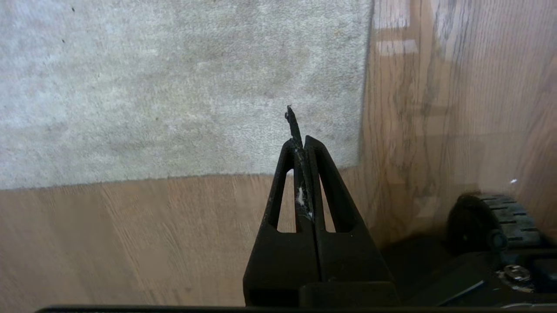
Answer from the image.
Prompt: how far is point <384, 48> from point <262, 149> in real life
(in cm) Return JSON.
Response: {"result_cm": 24}

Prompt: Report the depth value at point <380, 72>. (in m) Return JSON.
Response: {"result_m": 0.44}

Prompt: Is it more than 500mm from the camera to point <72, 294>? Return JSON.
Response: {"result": true}

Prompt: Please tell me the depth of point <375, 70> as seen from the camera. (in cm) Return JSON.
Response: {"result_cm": 44}

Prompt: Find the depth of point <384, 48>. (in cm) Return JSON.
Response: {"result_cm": 42}

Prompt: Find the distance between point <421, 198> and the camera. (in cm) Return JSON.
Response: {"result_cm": 53}

